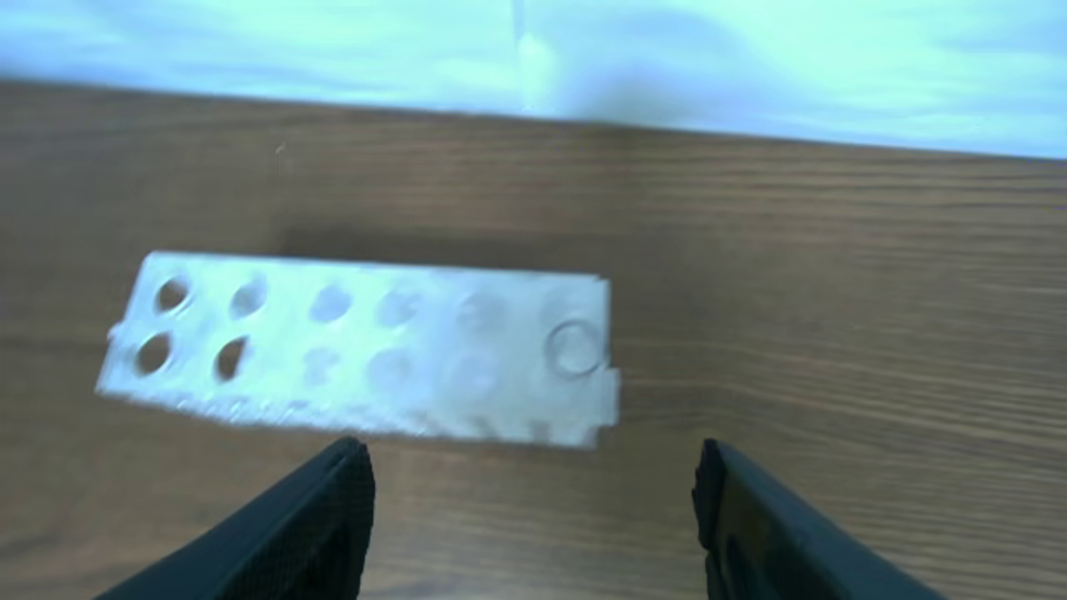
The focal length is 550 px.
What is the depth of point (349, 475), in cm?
8.8
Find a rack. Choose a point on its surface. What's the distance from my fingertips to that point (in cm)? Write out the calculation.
Where the fingertips would meet: at (532, 473), depth ≈ 9.9 cm
Rack: at (360, 340), depth ≈ 19.6 cm
Forward = object depth − fingertip depth = 19.6 − 9.9 = 9.7 cm
Right of the fingertips ≈ -6.1 cm
Down from the fingertips ≈ -1.8 cm
Total distance = √(forward² + right² + down²) = √(9.7² + (-6.1)² + (-1.8)²) = 11.6 cm
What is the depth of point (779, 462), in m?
0.27
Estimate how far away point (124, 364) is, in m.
0.20
